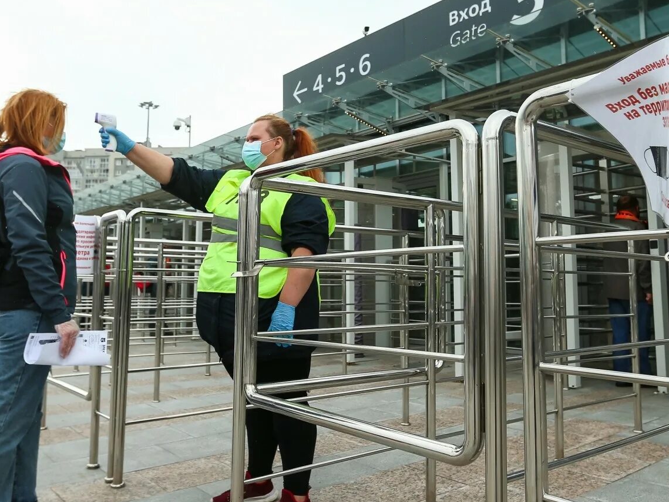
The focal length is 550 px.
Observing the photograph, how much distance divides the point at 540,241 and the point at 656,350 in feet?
13.8

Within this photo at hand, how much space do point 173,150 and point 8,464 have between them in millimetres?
31215

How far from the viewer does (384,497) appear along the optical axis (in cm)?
247

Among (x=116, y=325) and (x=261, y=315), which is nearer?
(x=261, y=315)

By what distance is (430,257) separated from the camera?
271cm

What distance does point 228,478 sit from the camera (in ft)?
9.11

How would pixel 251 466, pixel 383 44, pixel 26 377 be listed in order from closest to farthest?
1. pixel 26 377
2. pixel 251 466
3. pixel 383 44

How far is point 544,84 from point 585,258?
1.89 meters

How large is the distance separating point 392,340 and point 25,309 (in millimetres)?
5770

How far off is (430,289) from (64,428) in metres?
2.82

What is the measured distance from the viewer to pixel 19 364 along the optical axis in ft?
6.50

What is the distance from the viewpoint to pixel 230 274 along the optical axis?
225cm

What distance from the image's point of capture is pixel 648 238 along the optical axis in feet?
3.58

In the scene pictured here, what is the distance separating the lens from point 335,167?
743cm

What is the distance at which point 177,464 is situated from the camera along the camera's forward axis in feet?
9.89

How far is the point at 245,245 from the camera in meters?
1.96

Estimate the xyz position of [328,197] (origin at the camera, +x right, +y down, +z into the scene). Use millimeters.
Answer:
(-24, -206, 2170)

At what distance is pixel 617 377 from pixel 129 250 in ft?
8.03

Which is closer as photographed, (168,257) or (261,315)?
(261,315)

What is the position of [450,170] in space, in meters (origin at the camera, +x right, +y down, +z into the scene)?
(1.39, -0.96, 6.66)

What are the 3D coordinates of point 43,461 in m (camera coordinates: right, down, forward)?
(-1.61, 1.16, 3.06)

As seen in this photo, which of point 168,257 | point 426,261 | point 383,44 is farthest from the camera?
point 383,44

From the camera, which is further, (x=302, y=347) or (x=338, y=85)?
(x=338, y=85)
